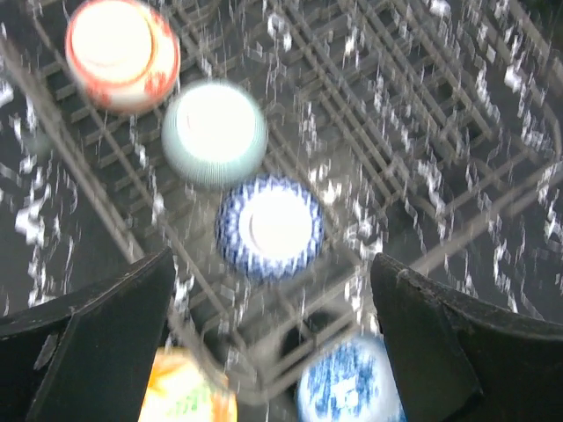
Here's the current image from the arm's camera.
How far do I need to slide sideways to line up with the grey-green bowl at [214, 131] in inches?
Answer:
left by 2.2
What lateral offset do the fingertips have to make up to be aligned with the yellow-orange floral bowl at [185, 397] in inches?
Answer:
left by 3.4
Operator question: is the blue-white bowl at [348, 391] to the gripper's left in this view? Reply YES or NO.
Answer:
NO
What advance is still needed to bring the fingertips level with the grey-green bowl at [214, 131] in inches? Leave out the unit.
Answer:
7.0
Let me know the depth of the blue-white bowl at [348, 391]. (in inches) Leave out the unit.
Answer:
14.3
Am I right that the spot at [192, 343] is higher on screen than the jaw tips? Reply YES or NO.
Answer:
NO
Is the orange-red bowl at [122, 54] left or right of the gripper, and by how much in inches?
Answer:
left by 5.3
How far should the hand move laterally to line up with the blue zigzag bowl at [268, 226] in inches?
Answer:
left by 0.2
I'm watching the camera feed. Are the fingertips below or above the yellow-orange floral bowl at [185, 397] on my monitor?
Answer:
above
